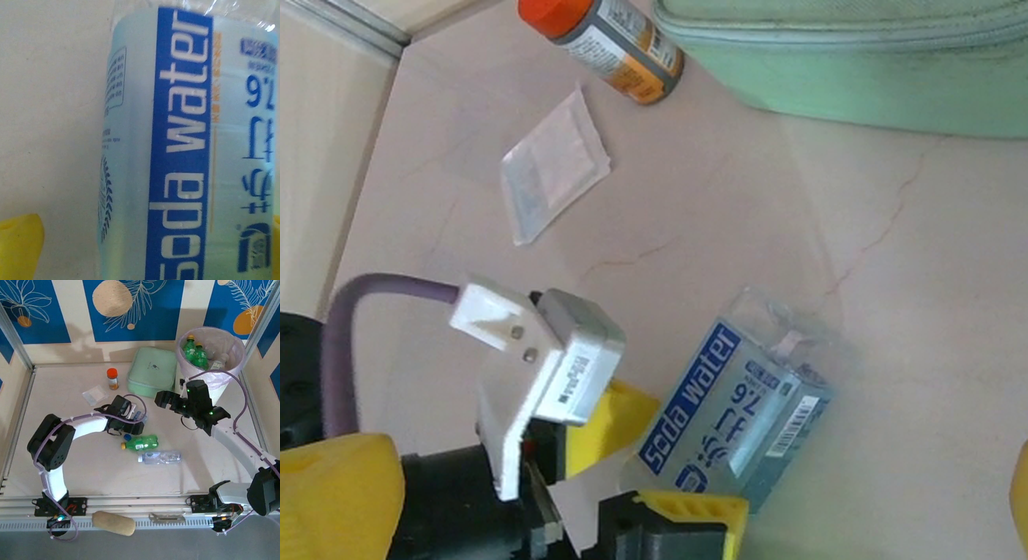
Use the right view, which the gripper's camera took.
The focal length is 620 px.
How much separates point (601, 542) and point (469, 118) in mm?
477

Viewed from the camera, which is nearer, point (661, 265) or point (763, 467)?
point (763, 467)

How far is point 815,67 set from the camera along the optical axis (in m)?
0.275

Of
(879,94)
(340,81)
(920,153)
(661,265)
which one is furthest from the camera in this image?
(340,81)

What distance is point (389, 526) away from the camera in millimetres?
98

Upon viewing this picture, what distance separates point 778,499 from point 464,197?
1.297 ft

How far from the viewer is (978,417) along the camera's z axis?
10.11 inches

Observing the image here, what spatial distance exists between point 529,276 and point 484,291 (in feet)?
0.810

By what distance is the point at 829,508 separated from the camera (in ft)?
0.947

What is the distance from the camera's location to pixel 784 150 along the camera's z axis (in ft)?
1.170

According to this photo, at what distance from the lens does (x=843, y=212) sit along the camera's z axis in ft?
1.057

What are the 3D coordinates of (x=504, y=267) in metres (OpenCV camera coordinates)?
(-0.118, -0.011, 0.502)

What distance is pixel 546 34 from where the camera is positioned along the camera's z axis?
1.240 feet

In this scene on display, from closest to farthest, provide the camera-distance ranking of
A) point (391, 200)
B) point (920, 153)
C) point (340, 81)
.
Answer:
point (920, 153)
point (391, 200)
point (340, 81)

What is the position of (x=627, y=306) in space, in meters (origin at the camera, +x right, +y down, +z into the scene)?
(-0.016, 0.017, 0.405)

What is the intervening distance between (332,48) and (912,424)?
30.85 inches

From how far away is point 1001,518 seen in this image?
242 mm

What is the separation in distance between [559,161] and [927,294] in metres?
0.304

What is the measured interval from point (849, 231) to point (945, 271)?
5.4 centimetres

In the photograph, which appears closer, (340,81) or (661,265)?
(661,265)

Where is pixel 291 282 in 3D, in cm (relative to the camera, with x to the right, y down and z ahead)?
(-40.9, 0.1, 72.9)

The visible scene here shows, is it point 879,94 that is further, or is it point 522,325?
point 879,94

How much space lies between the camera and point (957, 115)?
0.268 meters
